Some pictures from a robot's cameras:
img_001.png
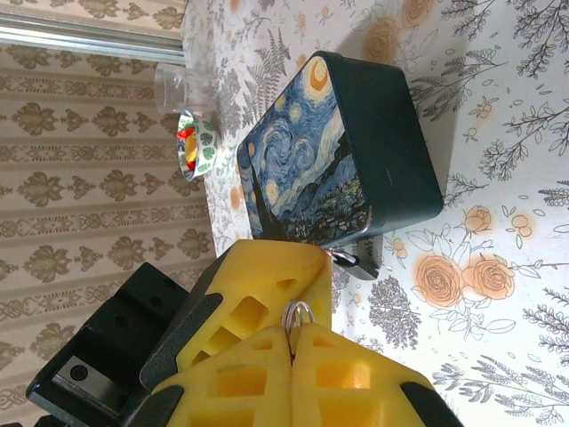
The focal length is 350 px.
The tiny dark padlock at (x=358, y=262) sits 297 mm from the camera.
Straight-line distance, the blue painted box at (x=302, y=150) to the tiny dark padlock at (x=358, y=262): 108 mm.
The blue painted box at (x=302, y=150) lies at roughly 263 mm from the camera.
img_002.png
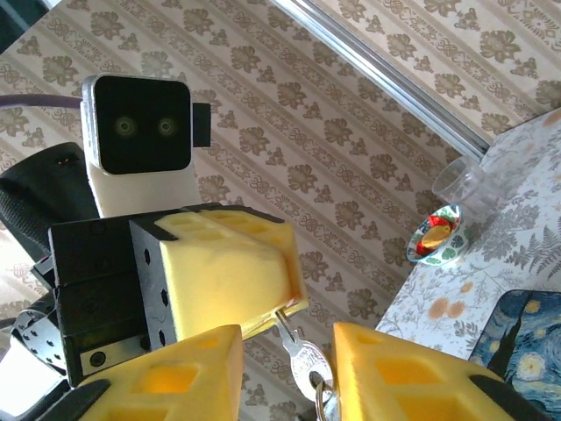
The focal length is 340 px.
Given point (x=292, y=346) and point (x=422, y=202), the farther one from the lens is point (x=422, y=202).
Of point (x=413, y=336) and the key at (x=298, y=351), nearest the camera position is the key at (x=298, y=351).
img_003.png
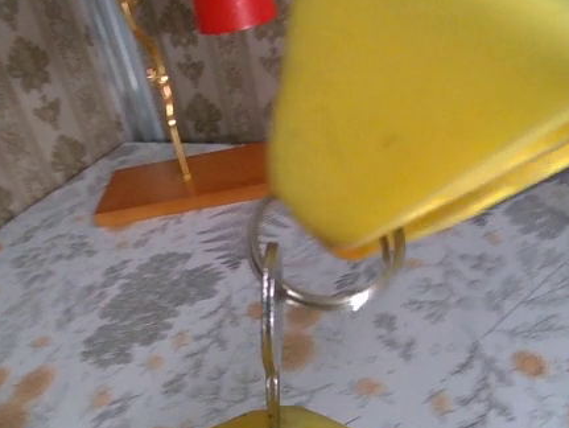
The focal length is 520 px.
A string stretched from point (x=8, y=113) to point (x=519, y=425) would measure 662 mm.
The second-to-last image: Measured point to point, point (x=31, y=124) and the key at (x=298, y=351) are 805 mm apart.
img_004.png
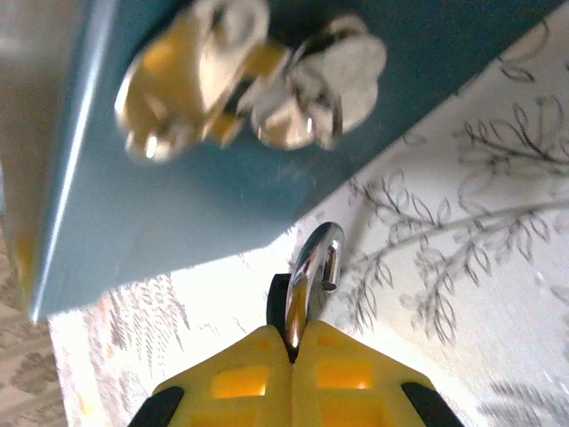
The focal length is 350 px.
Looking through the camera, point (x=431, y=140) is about 82 mm away.
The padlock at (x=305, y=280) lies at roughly 89 mm from the camera.
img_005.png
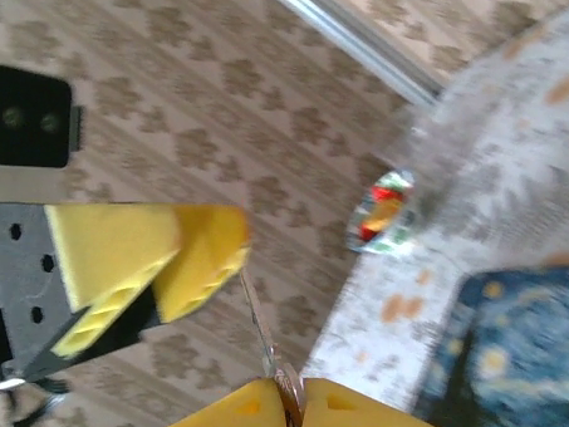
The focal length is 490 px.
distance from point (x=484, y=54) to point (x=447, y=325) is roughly 557 mm
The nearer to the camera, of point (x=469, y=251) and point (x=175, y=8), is point (x=469, y=251).
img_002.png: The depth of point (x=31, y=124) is 682 mm.
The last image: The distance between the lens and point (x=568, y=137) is 477 mm.
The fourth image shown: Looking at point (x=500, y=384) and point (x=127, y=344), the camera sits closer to point (x=500, y=384).
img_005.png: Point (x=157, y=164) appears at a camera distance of 736 mm.
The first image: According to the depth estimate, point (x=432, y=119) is 251 mm from the camera.
